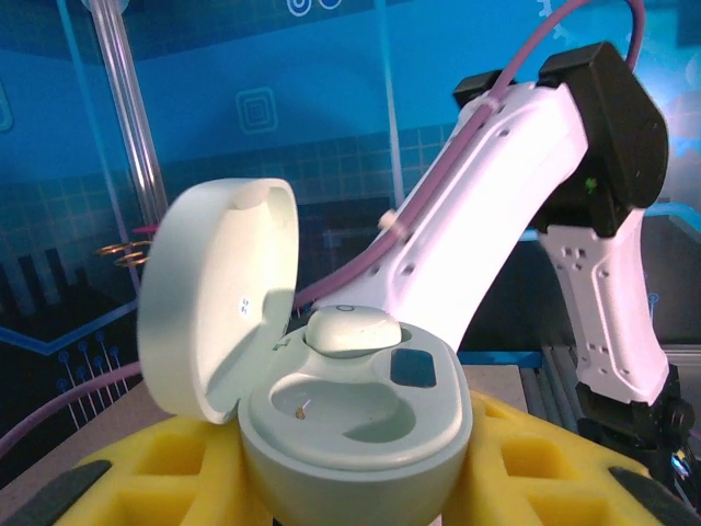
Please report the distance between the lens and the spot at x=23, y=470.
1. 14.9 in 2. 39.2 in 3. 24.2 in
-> 3. 24.2 in
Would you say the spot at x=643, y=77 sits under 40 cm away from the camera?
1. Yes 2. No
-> 2. No
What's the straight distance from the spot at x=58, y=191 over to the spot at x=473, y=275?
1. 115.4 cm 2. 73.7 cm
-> 2. 73.7 cm
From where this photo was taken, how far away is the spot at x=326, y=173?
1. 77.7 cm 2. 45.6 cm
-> 1. 77.7 cm
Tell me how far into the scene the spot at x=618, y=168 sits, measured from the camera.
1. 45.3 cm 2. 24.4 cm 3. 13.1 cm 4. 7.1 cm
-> 2. 24.4 cm
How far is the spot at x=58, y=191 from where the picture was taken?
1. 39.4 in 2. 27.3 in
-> 2. 27.3 in
